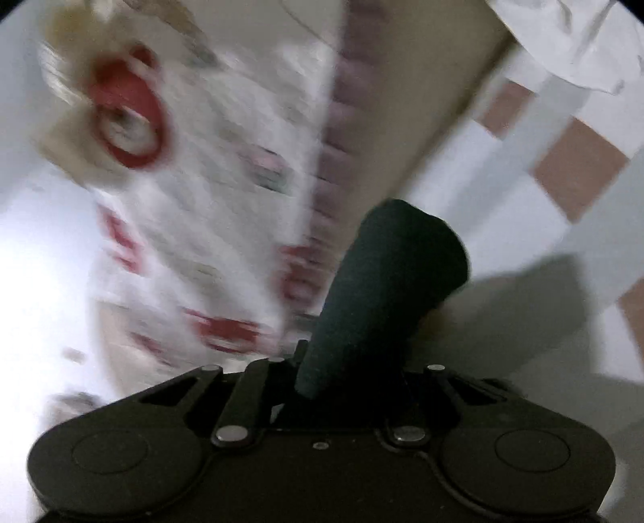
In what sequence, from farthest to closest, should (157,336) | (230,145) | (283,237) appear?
(157,336) → (283,237) → (230,145)

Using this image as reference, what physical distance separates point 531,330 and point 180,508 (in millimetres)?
204

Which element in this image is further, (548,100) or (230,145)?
(230,145)

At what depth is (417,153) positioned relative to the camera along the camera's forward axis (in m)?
0.379

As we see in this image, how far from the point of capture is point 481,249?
23.3 centimetres

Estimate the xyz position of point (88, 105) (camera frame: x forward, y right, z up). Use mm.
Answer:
(355, -421, 315)

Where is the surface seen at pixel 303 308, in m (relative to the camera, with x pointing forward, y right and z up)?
(0.663, -0.036, -0.067)

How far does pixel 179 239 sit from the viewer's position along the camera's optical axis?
55.2cm

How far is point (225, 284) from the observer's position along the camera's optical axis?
0.636 meters

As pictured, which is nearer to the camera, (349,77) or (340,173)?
(349,77)

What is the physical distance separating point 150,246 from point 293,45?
1.649 feet

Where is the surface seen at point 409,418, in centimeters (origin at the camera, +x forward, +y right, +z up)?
(6.3, 2.1, -3.3)

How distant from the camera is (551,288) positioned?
15.4 cm

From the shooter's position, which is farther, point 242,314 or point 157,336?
point 157,336

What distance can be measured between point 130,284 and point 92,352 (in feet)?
3.467

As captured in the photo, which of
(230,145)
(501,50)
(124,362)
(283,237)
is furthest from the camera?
(124,362)

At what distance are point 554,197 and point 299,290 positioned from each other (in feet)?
1.668

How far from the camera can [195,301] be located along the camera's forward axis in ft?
2.310

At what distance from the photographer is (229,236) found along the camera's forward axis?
0.531 metres

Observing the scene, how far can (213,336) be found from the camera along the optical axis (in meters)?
0.826

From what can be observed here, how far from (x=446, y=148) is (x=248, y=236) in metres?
0.356

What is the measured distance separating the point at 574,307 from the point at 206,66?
0.456 meters

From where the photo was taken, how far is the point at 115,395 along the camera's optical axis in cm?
128.5
